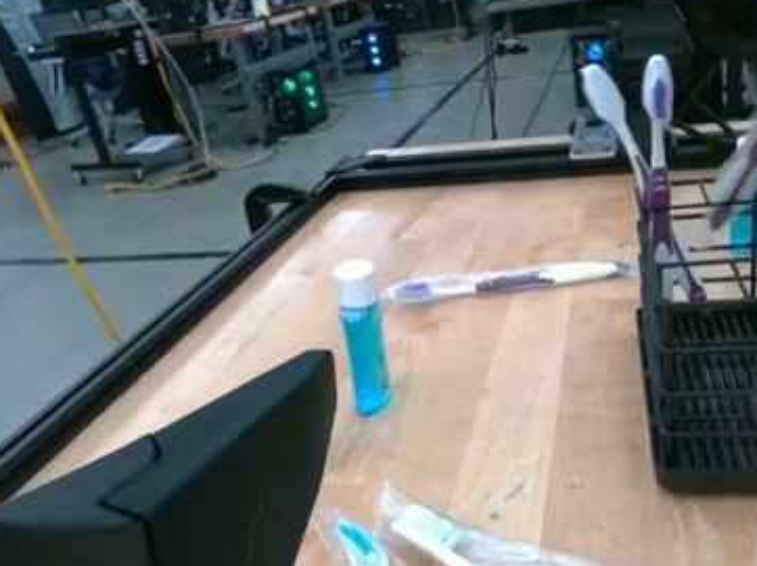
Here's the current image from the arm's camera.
Q: Give the straight-line distance between the toothbrush at column 423, row 527 and the tool tip. Use cm. No need to be exact.
A: 23
Q: How far are the pincers' tips from the white cap at column 354, row 274, in cm? No need to be exact.
A: 29
Q: Forward gap along the gripper's axis between gripper tips and the holder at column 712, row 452, in cm? No need to be exact.
A: 18
Q: Is the holder to the gripper's left or to its right?
A: right
Q: In the wrist image, what vertical offset does the holder have from the end effector's pointing axis, in cm? No need to be exact.
A: down by 15
